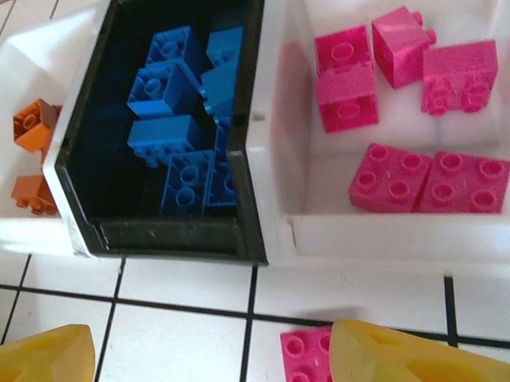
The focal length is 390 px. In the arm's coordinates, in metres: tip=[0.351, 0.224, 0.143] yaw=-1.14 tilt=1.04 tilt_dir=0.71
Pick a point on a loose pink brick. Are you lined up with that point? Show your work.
Loose pink brick: at (308, 363)
Going straight down, the gripper lands at: (310, 376)
Gap right in the picture ≈ -0.001 m
Gap up in the picture ≈ 0.006 m
Picture right, in the arm's axes = (cos(yaw), sin(yaw)) = (cos(-1.14), sin(-1.14)) = (0.418, -0.909)
Picture up, in the arm's axes = (-sin(yaw), cos(yaw)) = (0.909, 0.418)
Move = gap right · picture right + gap up · picture up = -0.001 · (0.418, -0.909) + 0.006 · (0.909, 0.418) = (0.005, 0.003) m
Target = tip + move = (0.351, 0.224) + (0.005, 0.003) = (0.356, 0.227) m
Length of the move = √(0.005² + 0.003²) = 0.006 m
Lined up (within 0.02 m)? 0.006 < 0.02, so yes
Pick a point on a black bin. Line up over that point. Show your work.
Black bin: at (182, 245)
Going straight down, the gripper lands at: (310, 376)
Gap right in the picture ≈ -0.059 m
Gap up in the picture ≈ 0.071 m
Picture right, in the arm's axes = (cos(yaw), sin(yaw)) = (cos(-1.14), sin(-1.14)) = (0.418, -0.909)
Picture up, in the arm's axes = (-sin(yaw), cos(yaw)) = (0.909, 0.418)
Move = gap right · picture right + gap up · picture up = -0.059 · (0.418, -0.909) + 0.071 · (0.909, 0.418) = (0.040, 0.083) m
Target = tip + move = (0.351, 0.224) + (0.040, 0.083) = (0.391, 0.307) m
Length of the move = √(0.040² + 0.083²) = 0.092 m
Lined up before the move (within 0.02 m)? 0.092 ≥ 0.02, so no
